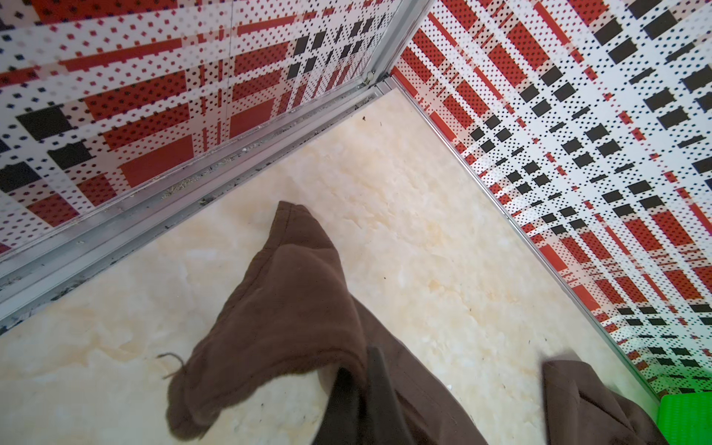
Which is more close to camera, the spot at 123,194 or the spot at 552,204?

The spot at 123,194.

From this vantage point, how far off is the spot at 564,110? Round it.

I'd estimate 40 cm.

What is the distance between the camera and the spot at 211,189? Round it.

Approximately 27 cm.

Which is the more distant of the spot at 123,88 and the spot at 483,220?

The spot at 483,220 lies farther out.

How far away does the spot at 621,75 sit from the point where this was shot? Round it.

I'd estimate 34 cm.

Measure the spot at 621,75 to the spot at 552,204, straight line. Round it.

Estimated: 22 cm.

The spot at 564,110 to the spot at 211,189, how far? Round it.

It comes to 52 cm.

